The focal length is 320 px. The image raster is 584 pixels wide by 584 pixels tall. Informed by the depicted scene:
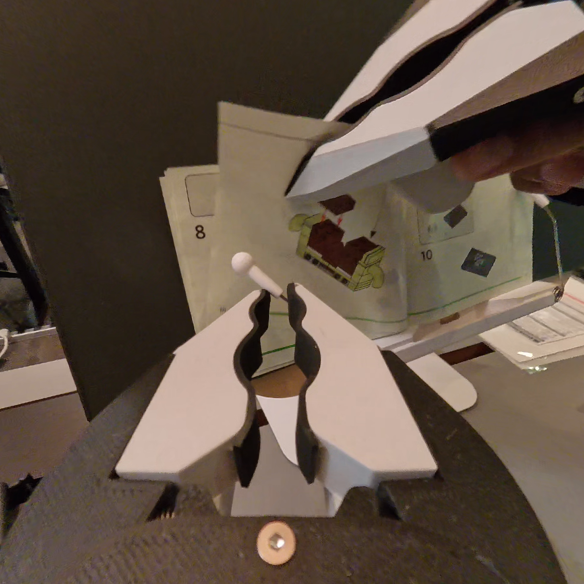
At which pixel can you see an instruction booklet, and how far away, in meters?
[356, 261], 0.178 meters

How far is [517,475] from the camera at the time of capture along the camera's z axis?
271mm

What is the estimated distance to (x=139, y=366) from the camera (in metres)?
0.138

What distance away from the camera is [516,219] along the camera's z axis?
0.254m

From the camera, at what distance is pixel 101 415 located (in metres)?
0.072

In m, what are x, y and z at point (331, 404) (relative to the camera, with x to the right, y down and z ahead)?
(0.010, 0.028, 0.077)

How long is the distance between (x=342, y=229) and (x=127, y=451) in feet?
0.454

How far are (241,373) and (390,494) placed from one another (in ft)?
0.150

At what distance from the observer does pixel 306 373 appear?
106mm

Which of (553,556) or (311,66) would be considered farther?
(311,66)

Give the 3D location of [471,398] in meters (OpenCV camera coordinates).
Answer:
(0.188, 0.113, 0.338)

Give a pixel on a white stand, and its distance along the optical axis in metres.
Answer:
(440, 379), 0.362 metres

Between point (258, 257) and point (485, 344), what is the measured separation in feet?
1.287

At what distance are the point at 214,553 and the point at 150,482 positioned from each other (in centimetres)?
2.1

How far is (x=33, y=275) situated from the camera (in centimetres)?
157.1

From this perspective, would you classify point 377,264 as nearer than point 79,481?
No

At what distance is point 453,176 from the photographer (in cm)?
13.8

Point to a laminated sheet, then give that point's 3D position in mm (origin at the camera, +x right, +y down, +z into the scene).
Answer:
[565,324], at (385, 48, 468)

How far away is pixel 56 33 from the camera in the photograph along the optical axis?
0.124m

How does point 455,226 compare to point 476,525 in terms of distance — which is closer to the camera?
point 476,525

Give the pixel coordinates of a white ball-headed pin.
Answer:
[243,261]

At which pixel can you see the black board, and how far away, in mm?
[105, 103], 131 mm
